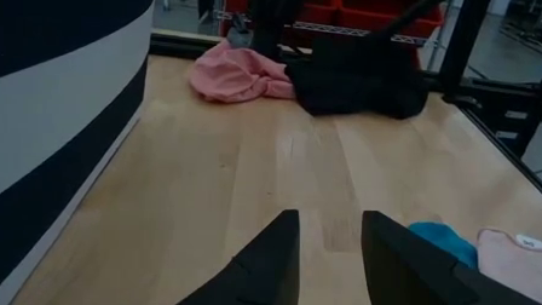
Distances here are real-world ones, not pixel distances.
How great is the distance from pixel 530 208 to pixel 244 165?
331mm

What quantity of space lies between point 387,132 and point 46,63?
45.2 cm

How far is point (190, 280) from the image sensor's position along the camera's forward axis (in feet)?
0.94

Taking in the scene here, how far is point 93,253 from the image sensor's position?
298mm

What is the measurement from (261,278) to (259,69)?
0.60 metres

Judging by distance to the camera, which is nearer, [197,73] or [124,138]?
[124,138]

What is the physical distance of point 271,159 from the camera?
45.4cm

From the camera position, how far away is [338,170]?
1.487 feet

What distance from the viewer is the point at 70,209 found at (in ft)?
1.06

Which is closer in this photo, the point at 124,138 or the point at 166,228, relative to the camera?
the point at 166,228

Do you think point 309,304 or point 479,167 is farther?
point 479,167

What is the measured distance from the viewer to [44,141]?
24.3 centimetres

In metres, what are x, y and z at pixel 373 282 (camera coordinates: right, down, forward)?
(0.025, 0.031, 0.092)

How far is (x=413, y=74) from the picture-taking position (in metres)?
0.70

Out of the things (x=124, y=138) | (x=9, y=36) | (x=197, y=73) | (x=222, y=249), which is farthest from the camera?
(x=197, y=73)

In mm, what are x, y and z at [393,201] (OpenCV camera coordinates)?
(131, 52, 408)

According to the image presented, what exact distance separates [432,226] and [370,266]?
28.3 cm

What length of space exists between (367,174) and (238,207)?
17.0cm

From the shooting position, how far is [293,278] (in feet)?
0.28

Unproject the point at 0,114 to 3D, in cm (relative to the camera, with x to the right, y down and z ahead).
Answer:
(-12.8, -1.8, 19.3)

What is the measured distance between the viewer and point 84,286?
0.27 metres

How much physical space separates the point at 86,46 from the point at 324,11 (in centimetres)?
166.7

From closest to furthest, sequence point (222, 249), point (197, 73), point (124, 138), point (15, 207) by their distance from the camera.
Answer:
point (15, 207) < point (222, 249) < point (124, 138) < point (197, 73)
